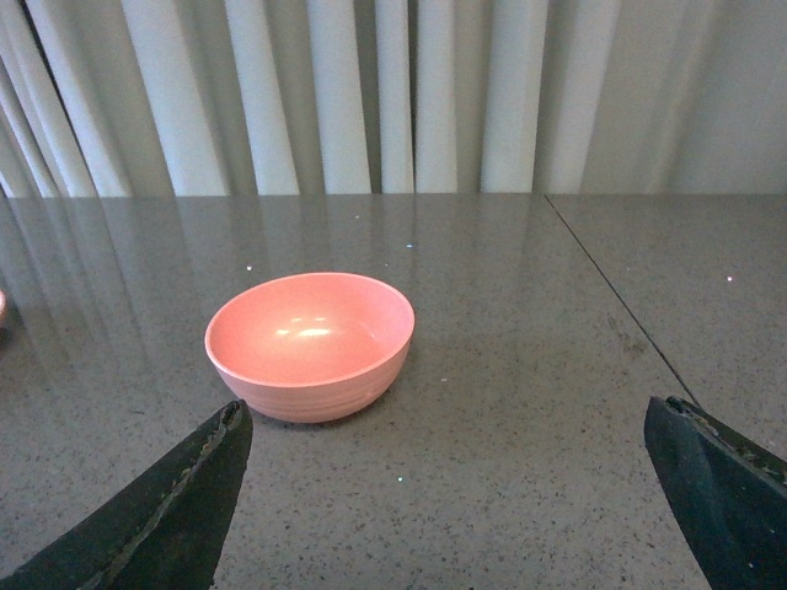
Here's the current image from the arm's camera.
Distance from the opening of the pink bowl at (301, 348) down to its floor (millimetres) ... 56
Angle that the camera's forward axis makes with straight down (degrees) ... 60
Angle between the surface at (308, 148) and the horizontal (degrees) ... 88
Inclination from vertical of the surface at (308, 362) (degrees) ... 83
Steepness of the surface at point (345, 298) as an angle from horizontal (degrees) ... 82
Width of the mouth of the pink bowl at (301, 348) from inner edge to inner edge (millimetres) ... 131
